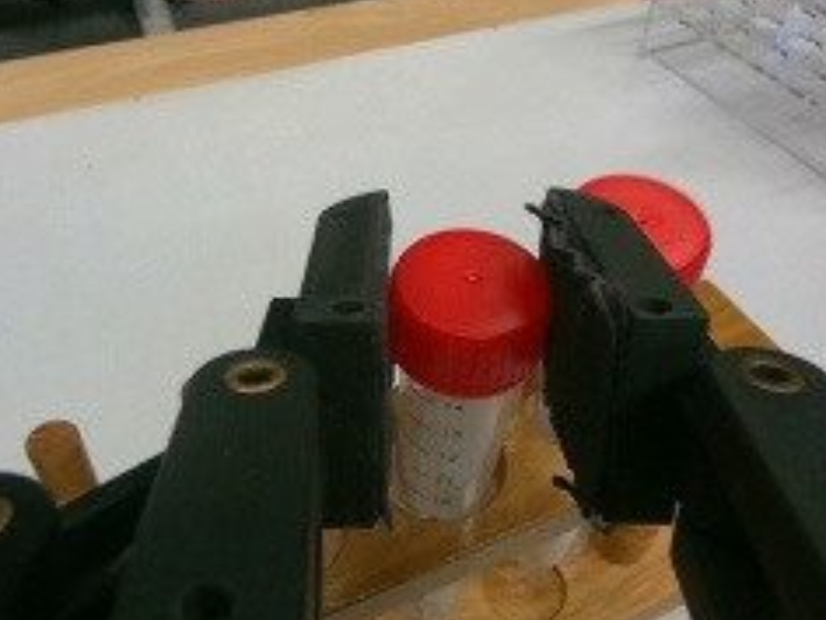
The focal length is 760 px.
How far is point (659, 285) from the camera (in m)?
0.08
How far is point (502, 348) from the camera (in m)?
0.09
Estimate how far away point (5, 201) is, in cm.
30.6
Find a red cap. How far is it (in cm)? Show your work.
Pixel: (470, 288)
Opposite edges: (469, 232), (469, 397)
Apparent size = 397 − 232 = 165 px
Real size ≈ 2.0 cm
Depth = focal length × real size ÷ apparent size = 760 × 2.0 ÷ 165 = 9.2 cm
